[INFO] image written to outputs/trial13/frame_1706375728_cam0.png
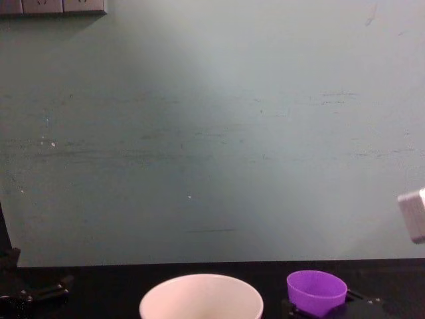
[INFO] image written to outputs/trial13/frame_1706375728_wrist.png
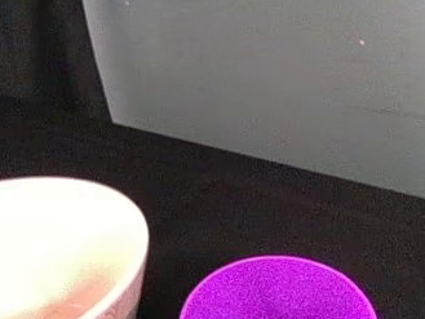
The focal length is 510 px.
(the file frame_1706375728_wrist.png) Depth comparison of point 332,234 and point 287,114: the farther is point 287,114.
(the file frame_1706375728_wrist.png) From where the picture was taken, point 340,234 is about 0.34 meters away.
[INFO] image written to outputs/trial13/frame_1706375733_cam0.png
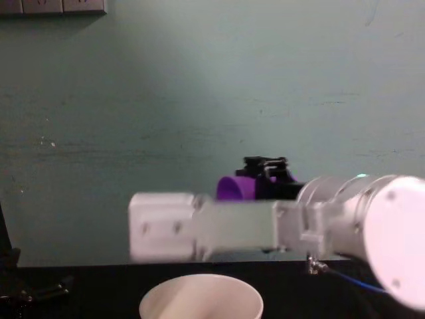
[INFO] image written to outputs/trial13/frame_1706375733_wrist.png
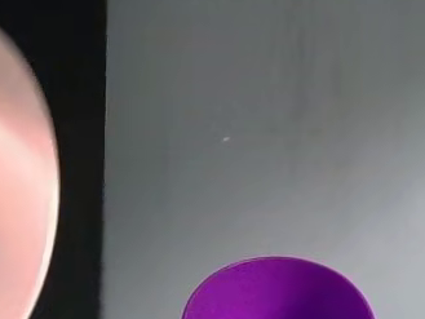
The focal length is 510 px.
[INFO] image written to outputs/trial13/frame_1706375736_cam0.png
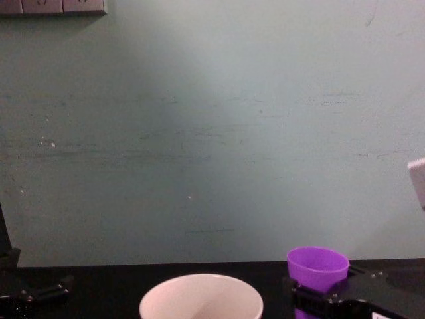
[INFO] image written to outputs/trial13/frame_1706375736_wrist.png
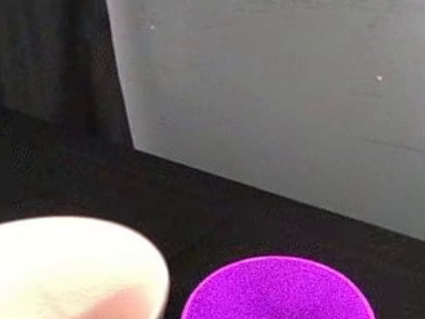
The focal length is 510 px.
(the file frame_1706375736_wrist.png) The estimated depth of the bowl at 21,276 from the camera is 0.28 meters.
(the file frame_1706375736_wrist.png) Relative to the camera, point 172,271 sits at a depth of 0.37 meters.
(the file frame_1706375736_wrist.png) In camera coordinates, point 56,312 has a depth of 0.29 meters.
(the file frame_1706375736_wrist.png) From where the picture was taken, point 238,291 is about 0.16 meters away.
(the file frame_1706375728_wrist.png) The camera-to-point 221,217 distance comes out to 0.37 meters.
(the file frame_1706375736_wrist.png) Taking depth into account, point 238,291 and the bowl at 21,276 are 0.17 meters apart.
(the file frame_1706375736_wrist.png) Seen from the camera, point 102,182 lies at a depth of 0.49 meters.
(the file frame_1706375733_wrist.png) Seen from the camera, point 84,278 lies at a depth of 0.41 meters.
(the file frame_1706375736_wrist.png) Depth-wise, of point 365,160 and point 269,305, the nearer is point 269,305.
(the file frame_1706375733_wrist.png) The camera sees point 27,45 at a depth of 0.34 meters.
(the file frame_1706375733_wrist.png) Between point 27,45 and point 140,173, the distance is 0.43 meters.
